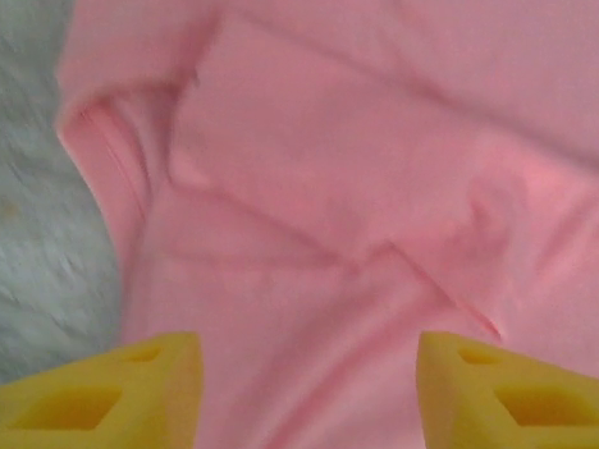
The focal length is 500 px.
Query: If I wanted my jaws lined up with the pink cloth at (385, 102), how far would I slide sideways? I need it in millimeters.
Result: 32 right
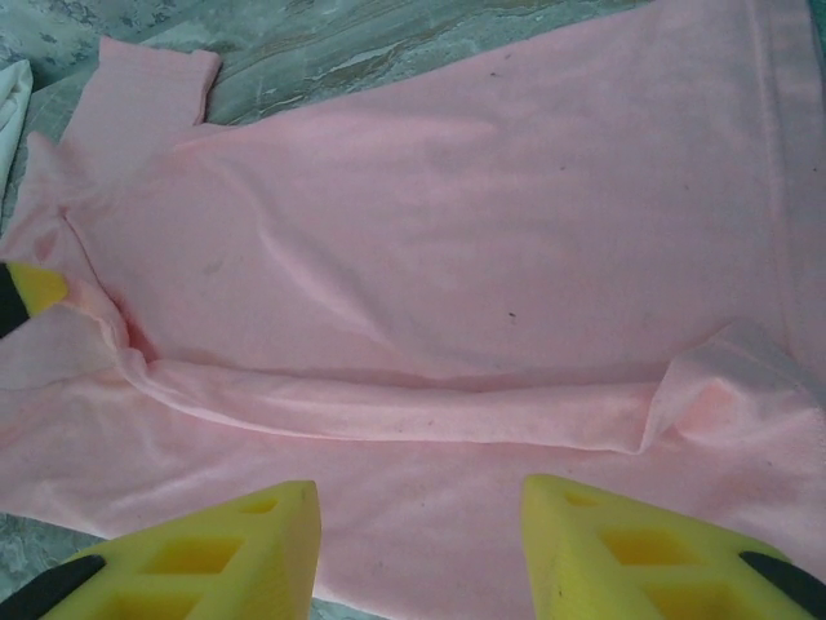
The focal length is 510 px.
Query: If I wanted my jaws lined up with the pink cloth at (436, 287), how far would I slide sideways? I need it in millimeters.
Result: 11 right
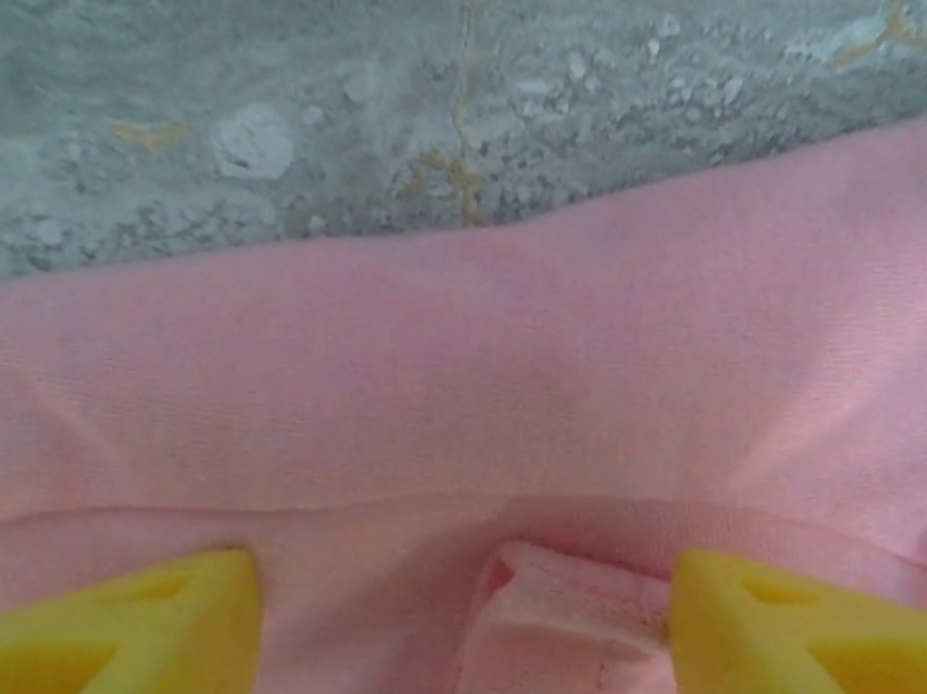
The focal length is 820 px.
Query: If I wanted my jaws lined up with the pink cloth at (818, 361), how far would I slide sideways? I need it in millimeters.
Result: 41 right
